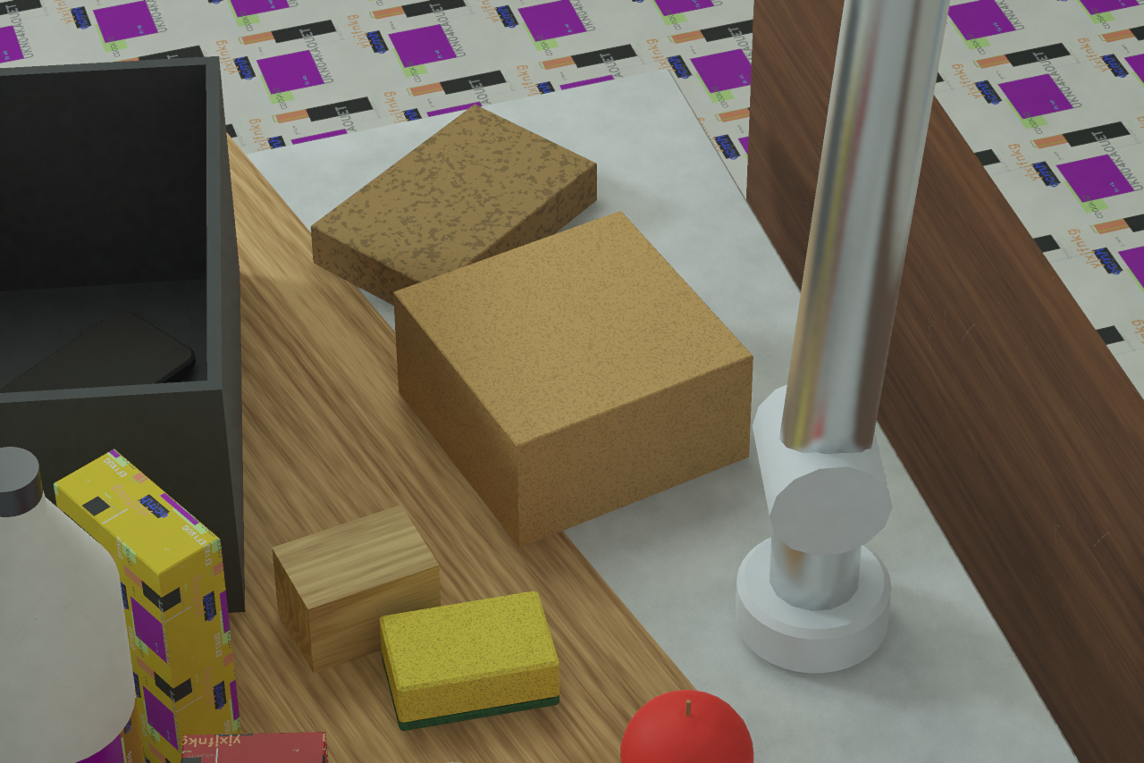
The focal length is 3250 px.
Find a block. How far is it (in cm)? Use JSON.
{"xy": [352, 584], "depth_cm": 178.6}
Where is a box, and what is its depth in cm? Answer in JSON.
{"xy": [573, 376], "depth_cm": 186.7}
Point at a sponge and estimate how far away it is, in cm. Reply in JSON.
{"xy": [469, 660], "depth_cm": 176.6}
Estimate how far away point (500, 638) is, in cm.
177.8
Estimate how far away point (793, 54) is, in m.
2.169
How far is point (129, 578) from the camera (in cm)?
165.4
